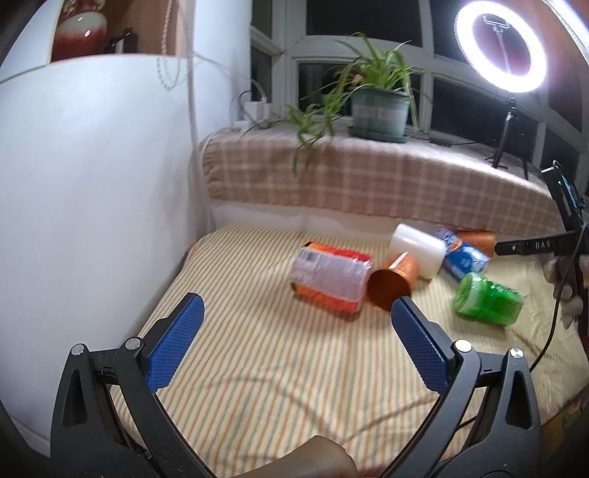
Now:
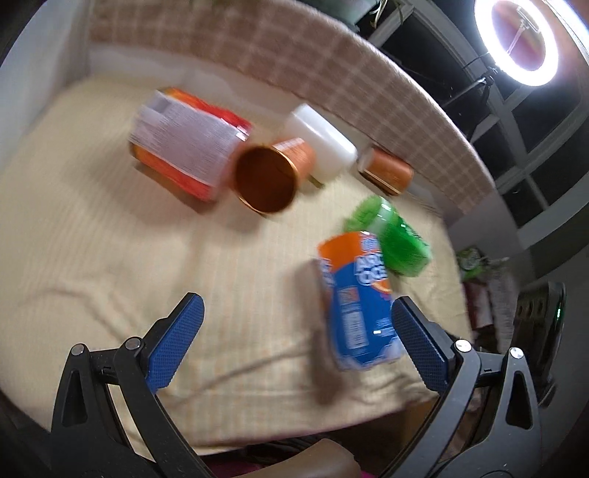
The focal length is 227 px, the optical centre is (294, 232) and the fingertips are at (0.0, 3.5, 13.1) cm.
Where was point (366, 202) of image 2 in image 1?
[462, 281]
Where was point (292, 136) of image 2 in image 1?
[398, 252]
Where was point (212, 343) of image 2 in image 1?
[368, 401]
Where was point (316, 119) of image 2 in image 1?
[410, 232]
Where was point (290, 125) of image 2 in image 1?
[393, 244]
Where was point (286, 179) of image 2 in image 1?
[403, 285]
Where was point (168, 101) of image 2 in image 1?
[315, 253]
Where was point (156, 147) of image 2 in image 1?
[315, 285]
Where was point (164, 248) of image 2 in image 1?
[329, 347]
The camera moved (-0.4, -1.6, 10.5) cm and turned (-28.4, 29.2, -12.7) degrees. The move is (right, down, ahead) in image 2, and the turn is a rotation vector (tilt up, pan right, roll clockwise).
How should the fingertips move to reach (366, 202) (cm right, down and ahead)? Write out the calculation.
Match in image 1: (462, 281)
Lens distortion: too large to triangulate
Depth by eye ≈ 27.9 cm
Right of the camera ≈ 9.1 cm
Down from the camera ≈ -3.9 cm
From the fingertips = (right, down, depth) − fingertips = (9.1, -3.9, 27.9) − (0.0, 3.5, 13.1) = (9.1, -7.4, 14.8) cm
Between the fingers? no
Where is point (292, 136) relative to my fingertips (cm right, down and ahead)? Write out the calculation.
Match in image 1: (398, 252)
Lens distortion: too large to triangulate
Depth by eye ≈ 25.7 cm
Right of the camera ≈ -0.3 cm
Down from the camera ≈ -11.6 cm
From the fingertips = (right, down, depth) − fingertips = (-0.3, -11.6, 25.7) − (0.0, 3.5, 13.1) = (-0.3, -15.1, 12.6) cm
Between the fingers? no
